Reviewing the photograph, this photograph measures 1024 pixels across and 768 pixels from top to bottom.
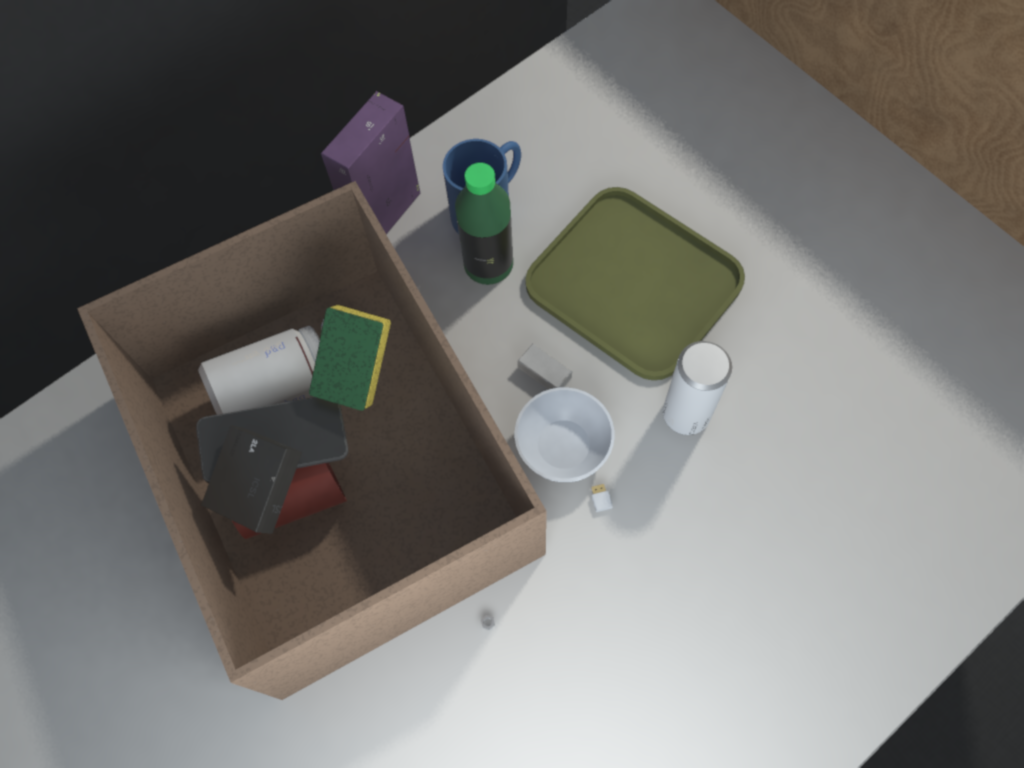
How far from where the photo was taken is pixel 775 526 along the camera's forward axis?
0.993 metres

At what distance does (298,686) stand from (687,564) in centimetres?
40.9

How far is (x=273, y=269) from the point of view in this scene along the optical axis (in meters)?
1.018

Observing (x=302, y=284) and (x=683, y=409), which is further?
(x=302, y=284)

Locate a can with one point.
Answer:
(696, 387)

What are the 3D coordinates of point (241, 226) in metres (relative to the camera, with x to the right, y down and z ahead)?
(-0.418, -0.243, 1.463)

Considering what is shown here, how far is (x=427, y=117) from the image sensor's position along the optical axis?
1582 millimetres

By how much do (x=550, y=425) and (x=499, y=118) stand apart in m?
0.426

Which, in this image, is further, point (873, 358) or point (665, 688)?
point (873, 358)

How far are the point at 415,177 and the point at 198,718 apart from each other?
641 millimetres

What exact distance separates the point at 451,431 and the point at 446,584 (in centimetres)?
21.3

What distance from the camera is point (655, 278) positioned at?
1.110 meters

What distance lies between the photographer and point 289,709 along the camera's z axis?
0.935 metres

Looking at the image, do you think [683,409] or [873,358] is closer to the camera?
[683,409]

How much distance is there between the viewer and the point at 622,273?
1.114 metres

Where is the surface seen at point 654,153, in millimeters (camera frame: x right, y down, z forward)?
(178, -288, 1183)

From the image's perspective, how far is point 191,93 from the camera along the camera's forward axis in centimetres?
120.5

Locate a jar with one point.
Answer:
(262,372)

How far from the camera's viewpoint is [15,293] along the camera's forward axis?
125.1 centimetres
